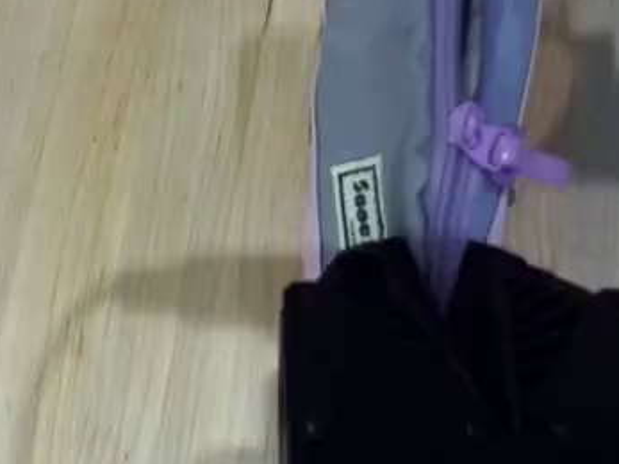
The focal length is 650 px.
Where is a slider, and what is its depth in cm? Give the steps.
Position in the image: (498, 152)
Endpoints: (489, 179), (519, 132)
Span in the image = √((519 - 489)² + (179 - 132)²) = 56 px
Real span ≈ 1.5 cm
Distance = focal length × real span / span in the image = 650 × 1.5 / 56 = 17.4 cm
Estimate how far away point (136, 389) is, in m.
0.27
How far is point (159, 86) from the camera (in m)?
0.30
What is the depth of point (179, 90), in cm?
29.6
